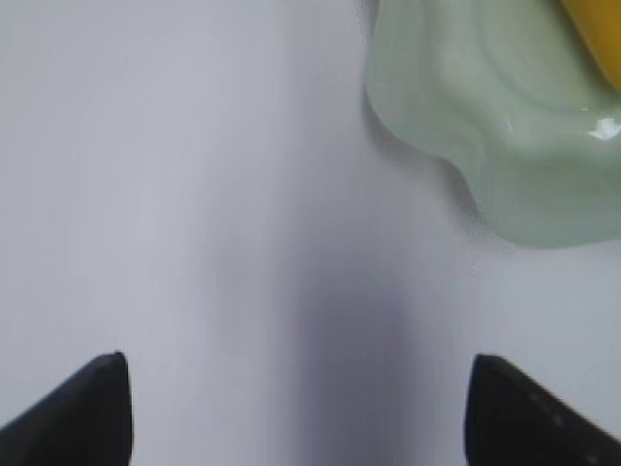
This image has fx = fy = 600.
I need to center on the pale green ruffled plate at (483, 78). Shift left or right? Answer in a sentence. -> For alignment with the pale green ruffled plate at (483, 78), the direction of travel is right.
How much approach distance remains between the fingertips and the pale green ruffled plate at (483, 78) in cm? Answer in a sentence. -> The approach depth from the fingertips to the pale green ruffled plate at (483, 78) is about 17.5 cm.
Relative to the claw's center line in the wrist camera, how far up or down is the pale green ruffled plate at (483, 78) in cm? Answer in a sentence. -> From the hand camera's perspective, the pale green ruffled plate at (483, 78) is offset from the gripper centerline by 4.2 cm up.
